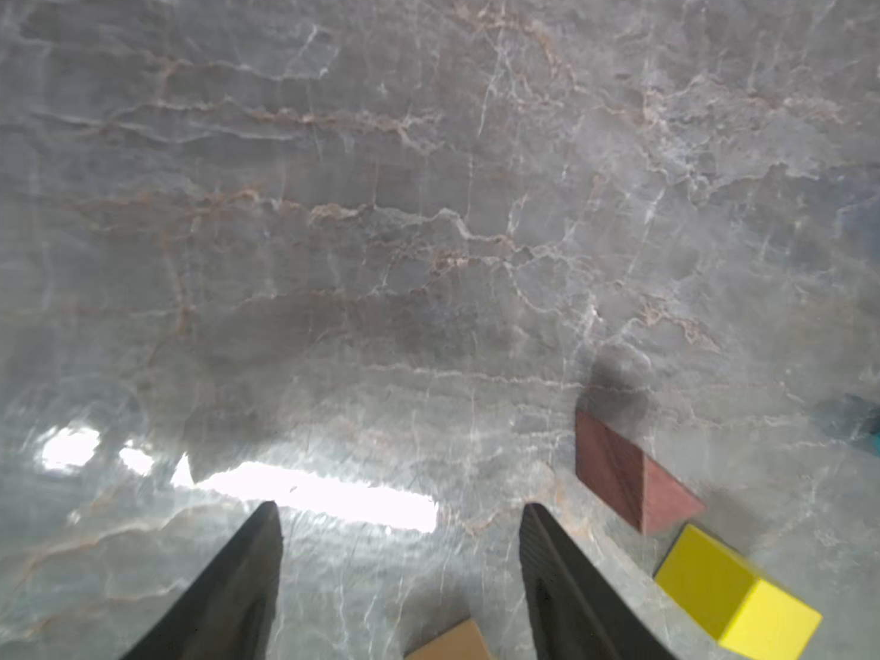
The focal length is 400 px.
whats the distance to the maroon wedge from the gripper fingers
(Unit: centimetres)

8.3 centimetres from the fingertips.

